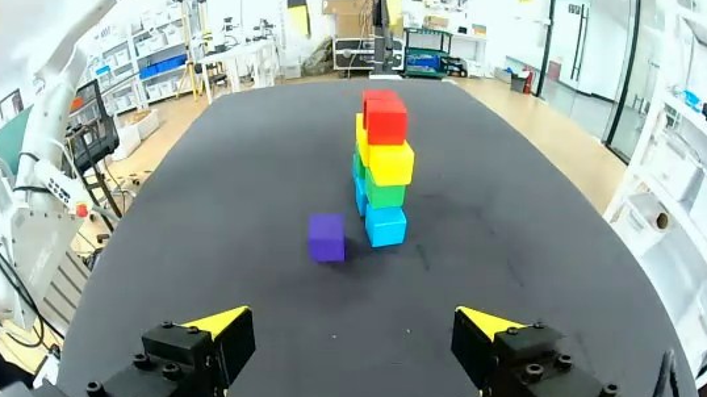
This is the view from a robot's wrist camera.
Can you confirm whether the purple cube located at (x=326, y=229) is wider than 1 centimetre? Yes
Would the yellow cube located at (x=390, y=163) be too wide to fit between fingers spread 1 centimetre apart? Yes
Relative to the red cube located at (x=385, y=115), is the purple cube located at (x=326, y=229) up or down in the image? Down
